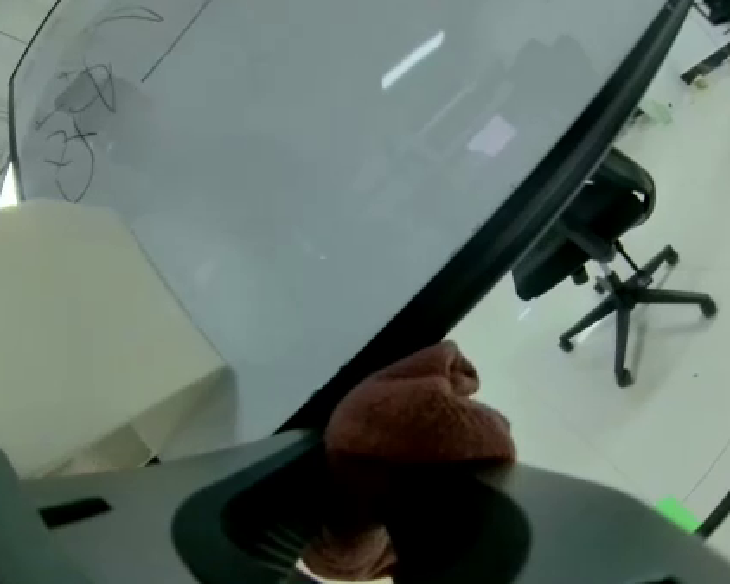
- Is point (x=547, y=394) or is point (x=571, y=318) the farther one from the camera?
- point (x=571, y=318)
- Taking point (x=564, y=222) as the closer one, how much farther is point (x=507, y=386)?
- ~61.9 centimetres
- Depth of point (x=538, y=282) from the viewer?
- ~73.3 centimetres
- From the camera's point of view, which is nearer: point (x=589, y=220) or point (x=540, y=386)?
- point (x=589, y=220)
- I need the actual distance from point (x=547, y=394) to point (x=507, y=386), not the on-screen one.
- ~25.2 centimetres
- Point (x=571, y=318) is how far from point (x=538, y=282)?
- ~67.4 centimetres
